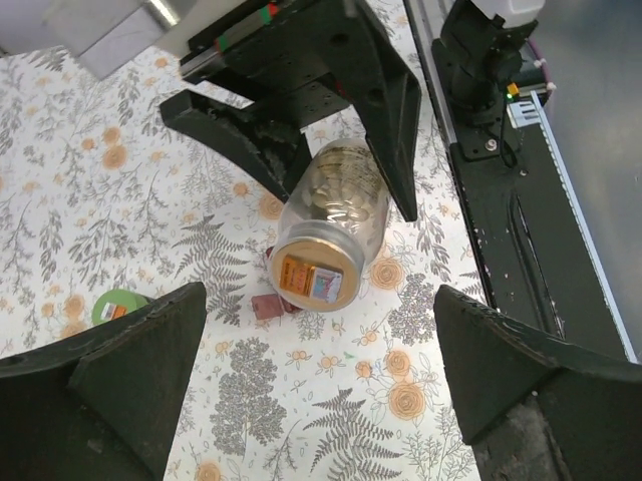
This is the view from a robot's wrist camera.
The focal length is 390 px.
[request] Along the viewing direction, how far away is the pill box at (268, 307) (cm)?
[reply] 44.5cm
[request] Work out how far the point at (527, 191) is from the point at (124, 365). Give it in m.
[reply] 0.506m
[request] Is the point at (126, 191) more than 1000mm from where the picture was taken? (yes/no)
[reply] no
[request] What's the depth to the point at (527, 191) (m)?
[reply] 0.486m
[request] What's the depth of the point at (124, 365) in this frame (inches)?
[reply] 3.5in
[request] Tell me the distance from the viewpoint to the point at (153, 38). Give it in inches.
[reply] 4.6in
